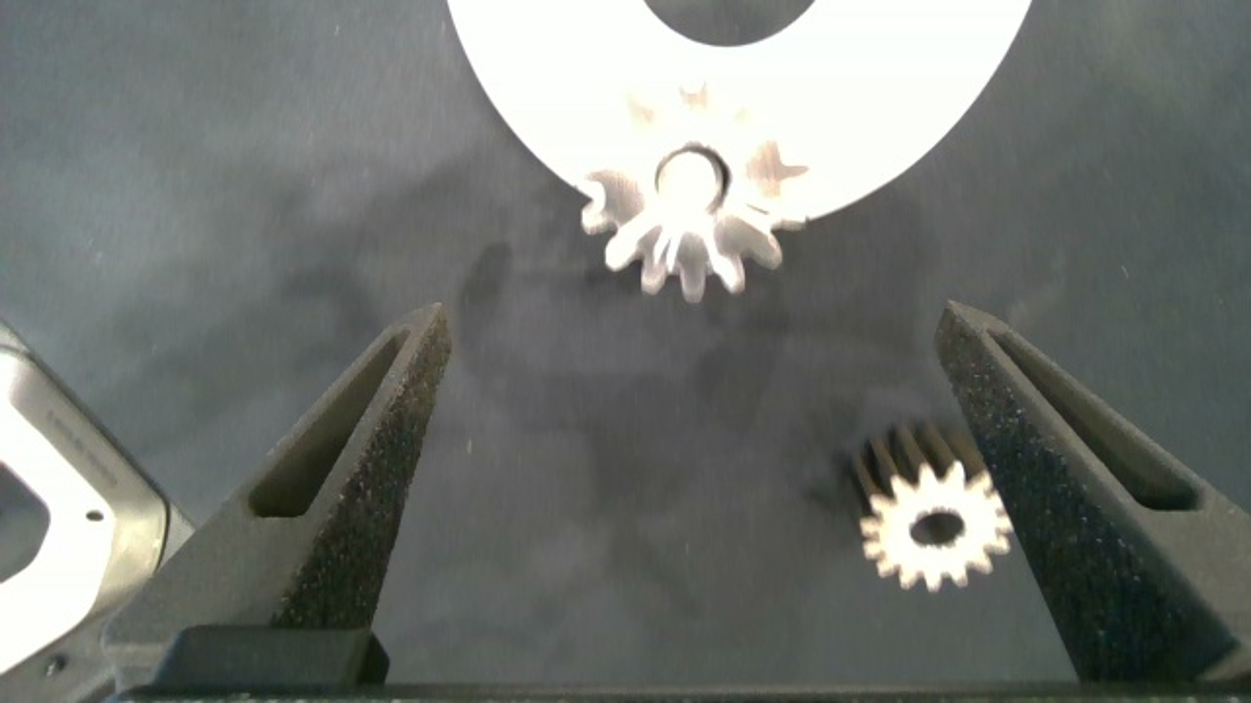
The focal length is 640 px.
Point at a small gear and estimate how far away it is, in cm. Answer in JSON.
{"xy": [689, 196], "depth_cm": 13.0}
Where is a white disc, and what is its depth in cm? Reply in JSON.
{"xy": [862, 81], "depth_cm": 15.4}
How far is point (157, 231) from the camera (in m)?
0.192
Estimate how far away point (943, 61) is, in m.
0.150
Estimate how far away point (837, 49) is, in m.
0.152
